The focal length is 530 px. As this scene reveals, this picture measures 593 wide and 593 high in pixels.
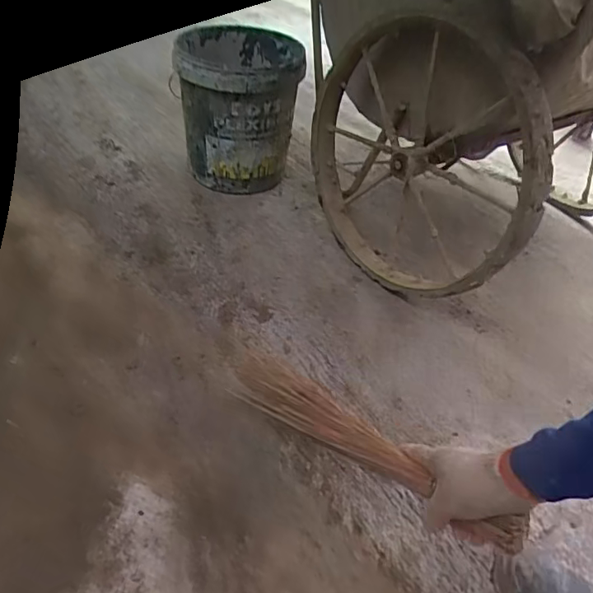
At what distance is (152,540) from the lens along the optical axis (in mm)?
736

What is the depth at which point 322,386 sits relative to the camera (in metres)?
0.93

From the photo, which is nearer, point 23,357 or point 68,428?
point 68,428

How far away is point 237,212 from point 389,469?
79.5 cm

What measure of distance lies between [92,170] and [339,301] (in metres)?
0.75

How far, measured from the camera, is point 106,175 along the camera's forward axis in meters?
1.35

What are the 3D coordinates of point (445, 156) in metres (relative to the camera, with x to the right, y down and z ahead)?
(0.286, -0.267, 1.010)

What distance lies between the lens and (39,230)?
3.912ft

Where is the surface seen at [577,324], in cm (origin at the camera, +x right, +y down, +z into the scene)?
(60.8, 6.0, 114.0)

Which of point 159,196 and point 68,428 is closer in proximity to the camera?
point 68,428

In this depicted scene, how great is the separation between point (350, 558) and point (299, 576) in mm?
76

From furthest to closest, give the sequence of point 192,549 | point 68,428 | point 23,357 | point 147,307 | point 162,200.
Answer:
point 162,200 → point 147,307 → point 23,357 → point 68,428 → point 192,549

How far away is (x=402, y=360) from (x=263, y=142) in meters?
0.62

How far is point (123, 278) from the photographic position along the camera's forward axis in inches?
43.72

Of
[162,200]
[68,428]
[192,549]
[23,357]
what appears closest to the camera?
[192,549]

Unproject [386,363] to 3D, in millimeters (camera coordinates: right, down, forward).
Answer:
(169, 126, 990)

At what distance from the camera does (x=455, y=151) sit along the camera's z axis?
38.52 inches

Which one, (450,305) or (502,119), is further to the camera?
(450,305)

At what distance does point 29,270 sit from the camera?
1.09 metres

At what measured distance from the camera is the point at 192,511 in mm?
772

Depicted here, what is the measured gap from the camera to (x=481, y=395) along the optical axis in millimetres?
953

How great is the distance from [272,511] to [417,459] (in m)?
0.27

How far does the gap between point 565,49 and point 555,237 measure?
0.64 metres
